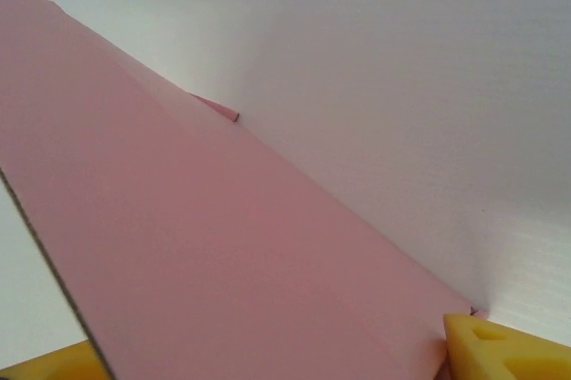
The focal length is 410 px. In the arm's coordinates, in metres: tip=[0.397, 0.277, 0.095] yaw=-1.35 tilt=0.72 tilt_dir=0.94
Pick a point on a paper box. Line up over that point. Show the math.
Paper box: pixel (216, 272)
Where the gripper would land: (408, 279)
Error right in the picture: about -0.001 m
Error up in the picture: about 0.018 m
Picture right, in the arm's axes = (cos(yaw), sin(yaw)) = (cos(-1.35), sin(-1.35)) = (0.219, -0.976)
Picture up, in the arm's axes = (-sin(yaw), cos(yaw)) = (0.976, 0.219)
Move = error right * picture right + error up * picture up = -0.001 * (0.219, -0.976) + 0.018 * (0.976, 0.219) = (0.017, 0.005) m
Goal = tip + move = (0.397, 0.277) + (0.017, 0.005) = (0.414, 0.282) m
Distance to move = sqrt(0.017^2 + 0.005^2) = 0.018 m
Already lined up (within 0.02 m)? 0.018 < 0.02, so yes
